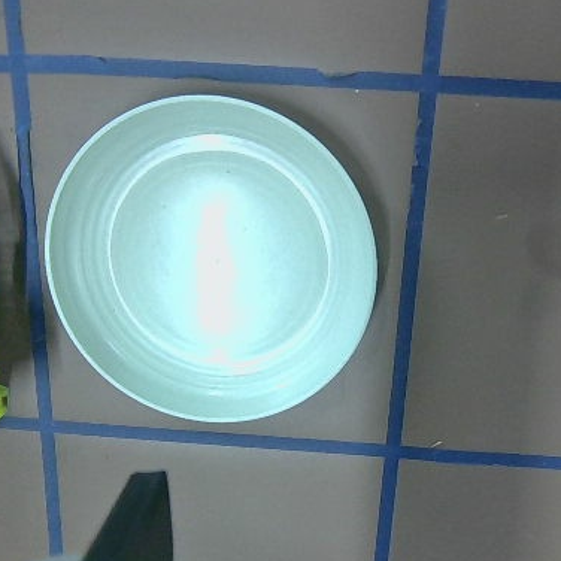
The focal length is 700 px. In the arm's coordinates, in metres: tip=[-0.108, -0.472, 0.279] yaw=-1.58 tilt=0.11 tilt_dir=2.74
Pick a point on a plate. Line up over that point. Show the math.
Plate: pixel (212, 248)
Where the gripper would land: (375, 247)
Offset right in the picture ≈ -0.098 m
Offset up in the picture ≈ -0.003 m
Picture right, in the arm's axes = (cos(yaw), sin(yaw)) = (cos(-1.58), sin(-1.58)) = (-0.009, -1.000)
Picture up, in the arm's axes = (-sin(yaw), cos(yaw)) = (1.000, -0.009)
Move = offset right · picture right + offset up · picture up = -0.098 · (-0.009, -1.000) + (-0.003) · (1.000, -0.009) = (-0.002, 0.098) m
New position = tip + move = (-0.108, -0.472) + (-0.002, 0.098) = (-0.110, -0.374) m
Length of the move = √((-0.002)² + 0.098²) = 0.098 m
Lined up before moving (within 0.02 m)? 0.098 ≥ 0.02, so no
